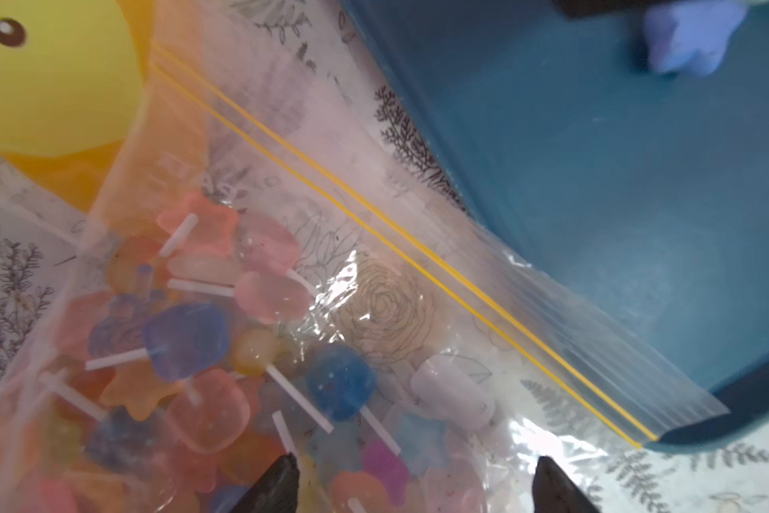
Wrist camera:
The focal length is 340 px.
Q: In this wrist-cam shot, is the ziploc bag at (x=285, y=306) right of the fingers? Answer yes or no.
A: no
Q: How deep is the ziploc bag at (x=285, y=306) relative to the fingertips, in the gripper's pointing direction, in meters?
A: 0.037 m
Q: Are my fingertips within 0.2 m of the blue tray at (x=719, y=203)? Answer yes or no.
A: yes
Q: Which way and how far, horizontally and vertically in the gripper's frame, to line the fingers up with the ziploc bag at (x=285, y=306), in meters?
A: 0.045 m left, then 0.026 m up
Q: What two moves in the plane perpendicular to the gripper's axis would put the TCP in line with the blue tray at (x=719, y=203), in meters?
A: 0.093 m right, then 0.058 m up
